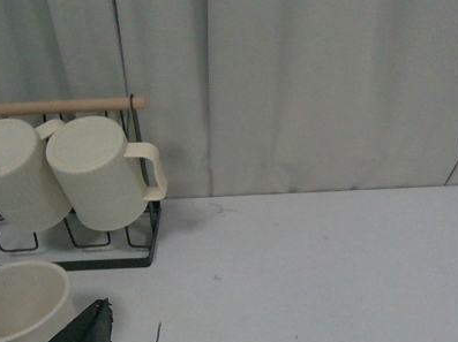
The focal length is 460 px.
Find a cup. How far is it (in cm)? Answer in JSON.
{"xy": [92, 158], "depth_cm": 42.7}
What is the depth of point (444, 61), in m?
0.54
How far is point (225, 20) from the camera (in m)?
0.49
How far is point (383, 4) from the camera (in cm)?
50.3
